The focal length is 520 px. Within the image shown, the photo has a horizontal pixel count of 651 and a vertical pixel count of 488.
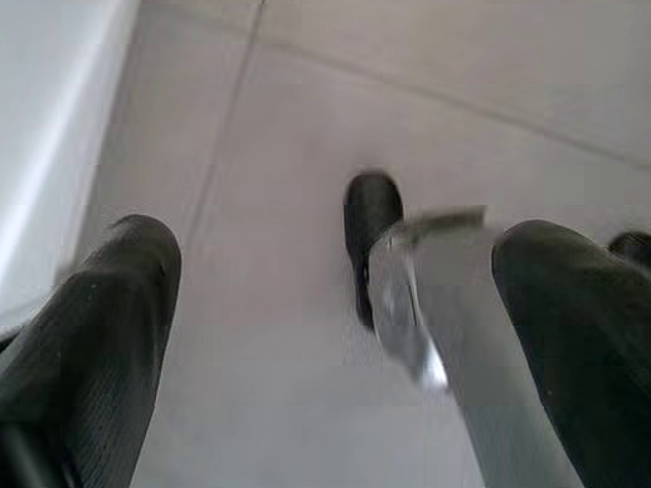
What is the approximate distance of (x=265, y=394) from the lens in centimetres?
65.3

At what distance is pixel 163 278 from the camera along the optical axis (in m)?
0.09

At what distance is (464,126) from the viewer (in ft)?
1.99

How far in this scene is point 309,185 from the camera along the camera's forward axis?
616 millimetres

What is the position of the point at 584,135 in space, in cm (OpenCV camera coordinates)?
(30.4, -12.8, 60.7)

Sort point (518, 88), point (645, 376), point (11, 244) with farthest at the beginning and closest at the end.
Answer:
1. point (518, 88)
2. point (11, 244)
3. point (645, 376)

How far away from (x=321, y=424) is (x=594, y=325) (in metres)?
0.63

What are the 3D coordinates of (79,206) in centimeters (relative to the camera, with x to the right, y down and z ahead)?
(-29.1, -4.4, 59.6)

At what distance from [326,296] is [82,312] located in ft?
1.88

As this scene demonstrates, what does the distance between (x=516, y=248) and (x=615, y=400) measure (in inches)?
1.36

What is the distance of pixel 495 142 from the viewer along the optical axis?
23.99 inches

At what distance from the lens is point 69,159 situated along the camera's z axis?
20.84 inches

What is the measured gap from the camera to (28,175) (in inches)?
18.18

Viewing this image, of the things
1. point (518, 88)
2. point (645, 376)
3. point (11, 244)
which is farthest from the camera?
point (518, 88)

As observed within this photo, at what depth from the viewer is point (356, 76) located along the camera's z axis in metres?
0.60

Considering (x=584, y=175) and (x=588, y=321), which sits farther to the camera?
(x=584, y=175)

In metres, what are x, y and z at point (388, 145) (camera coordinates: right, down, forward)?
(0.075, -0.118, 0.610)

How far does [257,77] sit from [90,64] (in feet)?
0.61

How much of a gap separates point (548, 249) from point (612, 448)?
33 mm

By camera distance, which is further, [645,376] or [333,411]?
[333,411]

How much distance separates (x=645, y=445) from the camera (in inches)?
2.54

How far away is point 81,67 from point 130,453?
0.50 m

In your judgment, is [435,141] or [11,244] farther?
[435,141]
